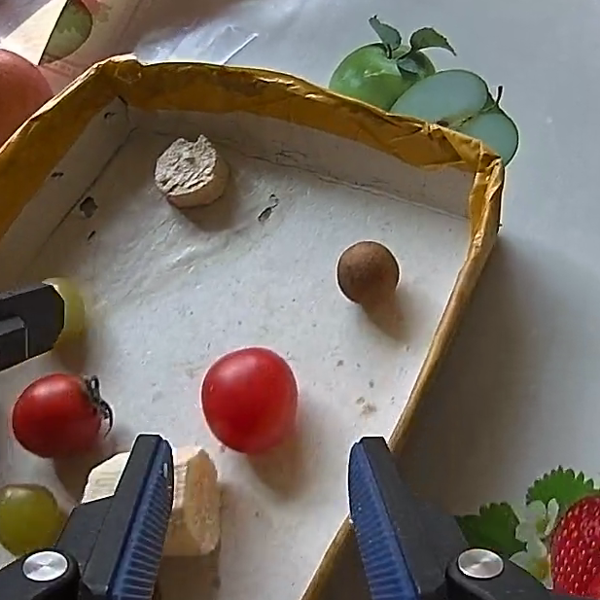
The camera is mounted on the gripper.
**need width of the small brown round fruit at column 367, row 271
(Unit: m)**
0.020 metres

